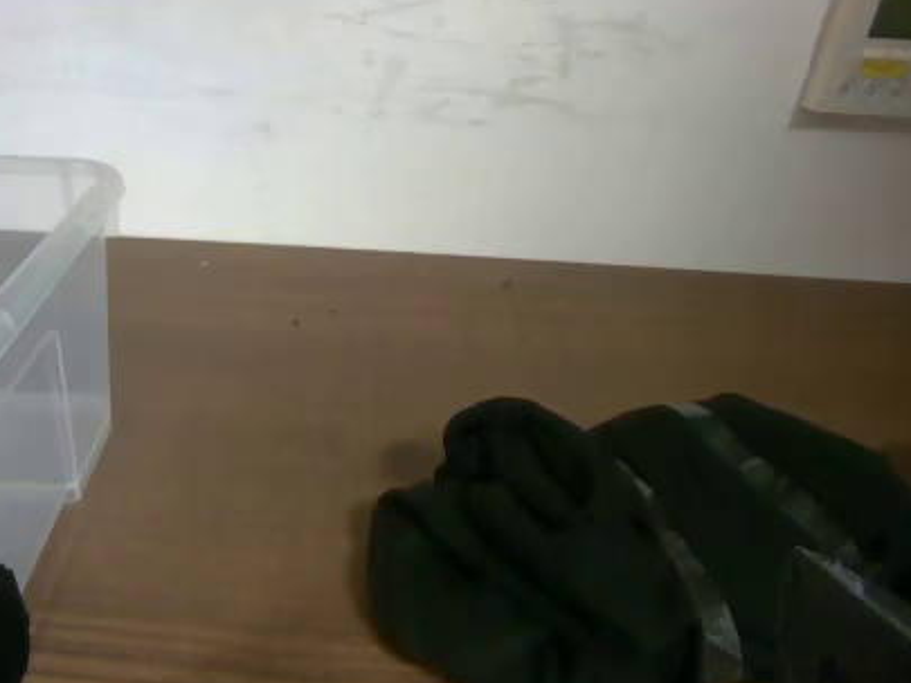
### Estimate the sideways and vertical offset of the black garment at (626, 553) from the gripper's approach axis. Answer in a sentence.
The alignment correction needed for the black garment at (626, 553) in the gripper's own frame is 8.9 centimetres to the right and 10.6 centimetres down.

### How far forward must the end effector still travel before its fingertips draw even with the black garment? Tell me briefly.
About 13.1 centimetres.

